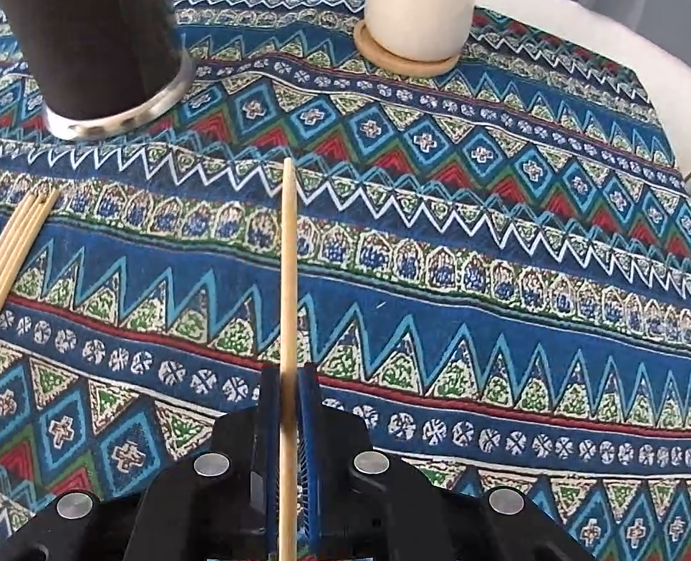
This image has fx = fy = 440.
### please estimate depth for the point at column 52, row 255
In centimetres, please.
20.2cm

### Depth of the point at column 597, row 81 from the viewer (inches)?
13.0in

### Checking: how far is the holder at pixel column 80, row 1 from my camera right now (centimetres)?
16.5cm

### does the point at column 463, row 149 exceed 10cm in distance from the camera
Yes

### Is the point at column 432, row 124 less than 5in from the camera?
No

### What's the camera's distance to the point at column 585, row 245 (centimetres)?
24.1cm

